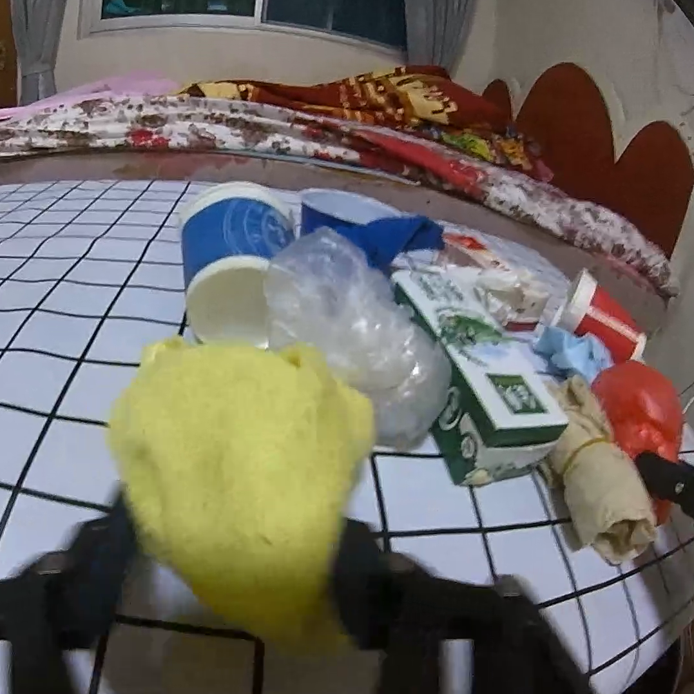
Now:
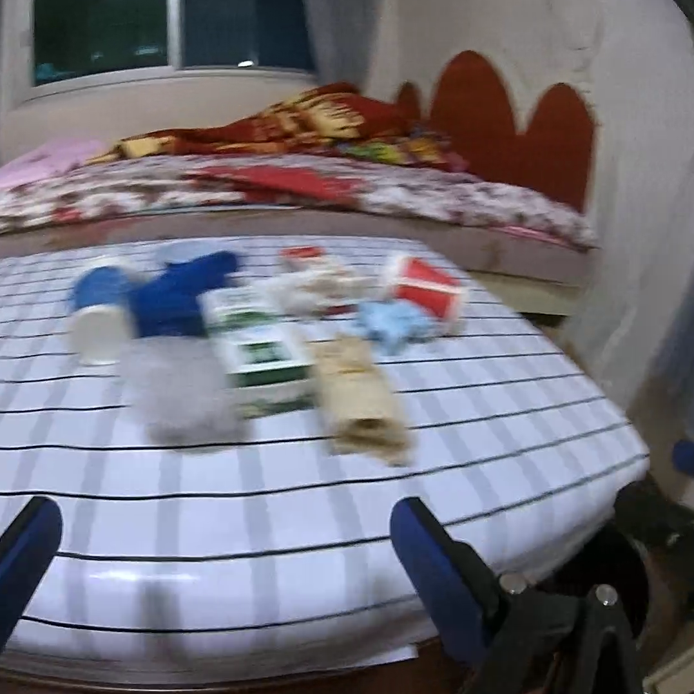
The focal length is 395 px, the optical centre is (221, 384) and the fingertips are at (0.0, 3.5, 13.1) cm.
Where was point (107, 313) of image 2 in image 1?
[269, 273]
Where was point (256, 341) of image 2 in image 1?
[494, 370]
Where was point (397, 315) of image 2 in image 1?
[590, 354]
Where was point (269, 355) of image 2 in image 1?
[519, 400]
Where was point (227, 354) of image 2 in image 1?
[481, 388]
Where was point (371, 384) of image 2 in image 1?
[629, 466]
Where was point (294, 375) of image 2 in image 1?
[551, 436]
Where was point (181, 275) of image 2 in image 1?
[371, 238]
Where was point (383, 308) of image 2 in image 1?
[577, 341]
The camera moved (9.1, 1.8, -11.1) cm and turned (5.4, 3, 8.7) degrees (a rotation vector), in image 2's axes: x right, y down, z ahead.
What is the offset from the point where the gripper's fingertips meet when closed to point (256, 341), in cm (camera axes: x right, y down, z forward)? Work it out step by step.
In image 1: (494, 370)
Lens distortion: too large to triangulate
Depth by eye ≈ 26.2 cm
Right of the camera = (x - centre x) · depth / focal length = (256 - 221) · 26.2 / 395 = 2.3 cm
Down from the camera = (y - centre y) · depth / focal length = (341 - 384) · 26.2 / 395 = -2.9 cm
Offset = (right, down, depth) - fingertips = (2.3, -2.9, 26.2) - (0.0, 3.5, 13.1) = (2.3, -6.4, 13.1) cm
Is that point where the fingertips would close? no
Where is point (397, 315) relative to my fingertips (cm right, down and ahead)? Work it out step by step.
In image 1: (590, 354)
Lens distortion: too large to triangulate
Depth by eye ≈ 30.9 cm
Right of the camera ≈ 15.0 cm
Down from the camera ≈ -5.9 cm
Offset = (right, down, depth) - fingertips = (15.0, -5.9, 30.9) - (0.0, 3.5, 13.1) = (15.0, -9.4, 17.8) cm
Is that point where the fingertips would close? no
